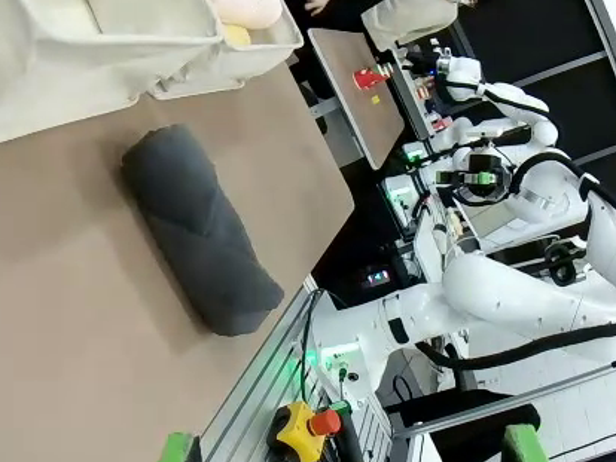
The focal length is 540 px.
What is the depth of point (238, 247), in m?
0.50
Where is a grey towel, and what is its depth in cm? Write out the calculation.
Pixel: (201, 226)
Endpoints: (145, 136), (254, 330)
Span in the image = √((254 - 145)² + (330 - 136)²) = 223 px
Physical span ≈ 21.1 cm
Depth = focal length × physical span / span in the image = 540 × 21.1 / 223 = 51.1 cm
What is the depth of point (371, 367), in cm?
105.4
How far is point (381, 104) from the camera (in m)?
2.49
